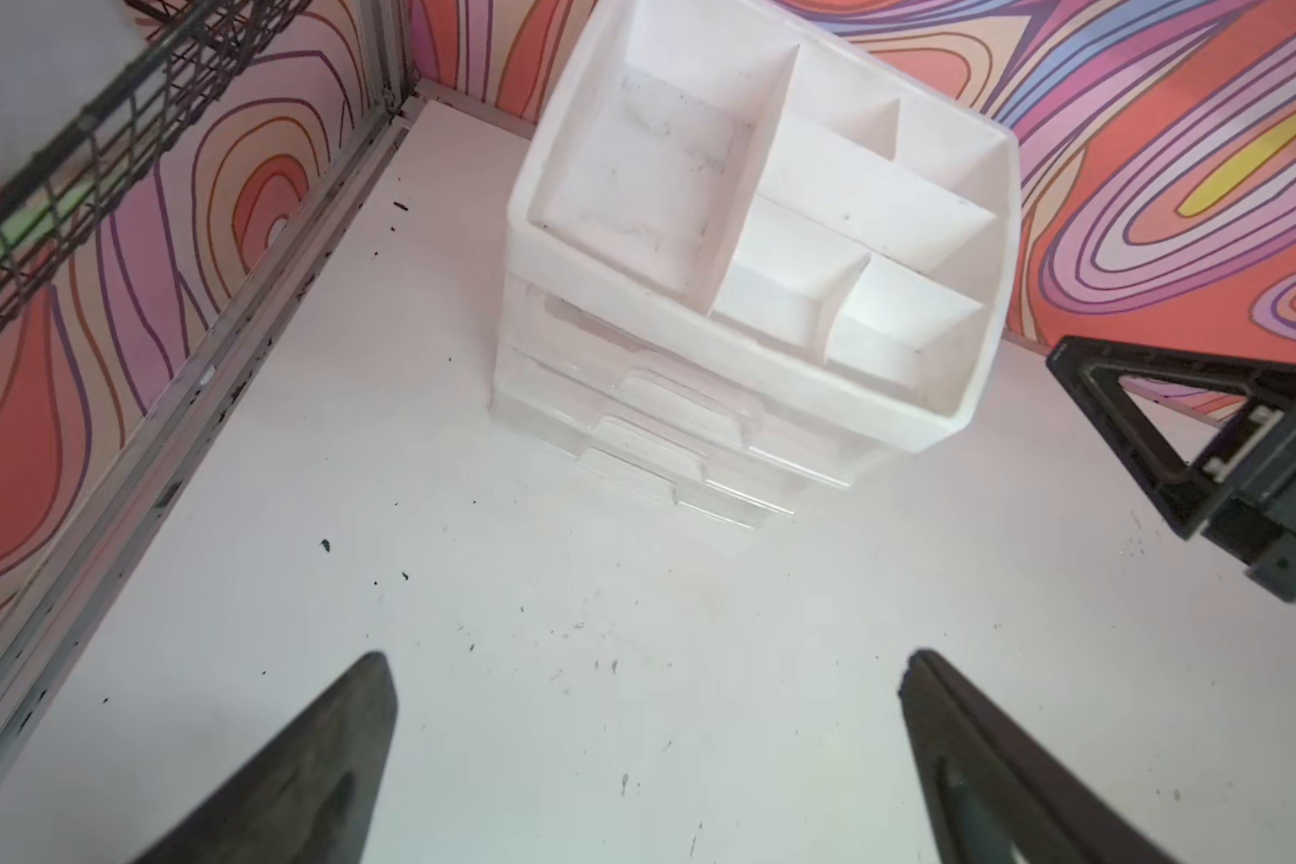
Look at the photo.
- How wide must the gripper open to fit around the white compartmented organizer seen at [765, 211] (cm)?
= 23.0
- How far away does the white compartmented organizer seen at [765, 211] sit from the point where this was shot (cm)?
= 26.9
